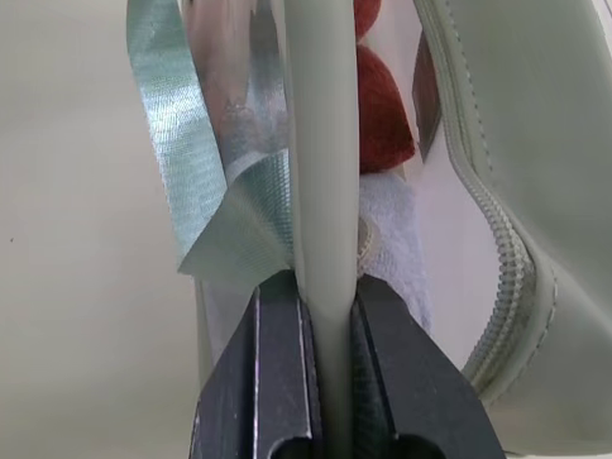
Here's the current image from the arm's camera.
**Report the depth value at the pale sage-green fabric pouch seen at (x=525, y=183).
A. 102 millimetres
B. 67 millimetres**
A. 102 millimetres

**the depth at point (x=448, y=368)?
A. 43 millimetres
B. 100 millimetres
C. 153 millimetres
D. 66 millimetres**
D. 66 millimetres

**Kindly provide the distance between the pale sage-green fabric pouch seen at (x=525, y=183) and point (x=76, y=319).
A. 188 millimetres
B. 325 millimetres**
A. 188 millimetres

**Using depth, how far is point (x=560, y=23) from point (x=554, y=181)?
A. 35 millimetres
B. 20 millimetres**
A. 35 millimetres

**Is point (x=433, y=47) farther from the camera than point (x=76, y=319), or is it the other way around?
A. point (x=76, y=319)
B. point (x=433, y=47)**
A. point (x=76, y=319)

**the depth at point (x=554, y=181)?
A. 102 millimetres
B. 184 millimetres
C. 331 millimetres
D. 57 millimetres**
A. 102 millimetres

**Which object lies further away from the lens, point (x=328, y=355) or point (x=210, y=268)?
A. point (x=210, y=268)
B. point (x=328, y=355)**
A. point (x=210, y=268)

